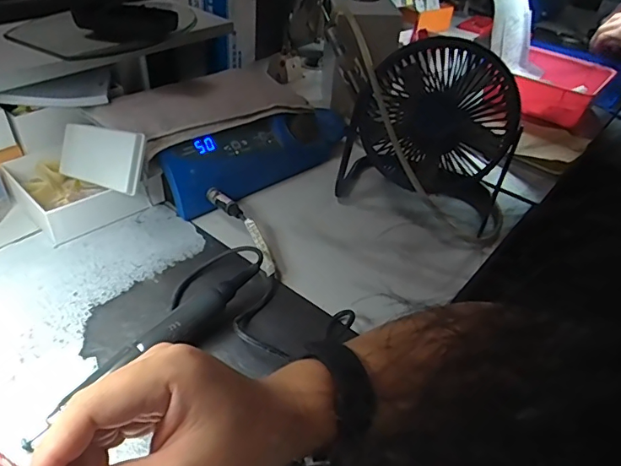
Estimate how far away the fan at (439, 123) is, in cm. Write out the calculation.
Edges: (455, 36), (413, 190)
Actual size ≈ 18.5 cm
Apparent size = sqrt((455 - 413)^2 + (190 - 36)^2) = 160 px
Focal length ≈ 470 px
Depth = focal length * actual size / apparent size = 470 * 18.5 / 160 = 54.3 cm
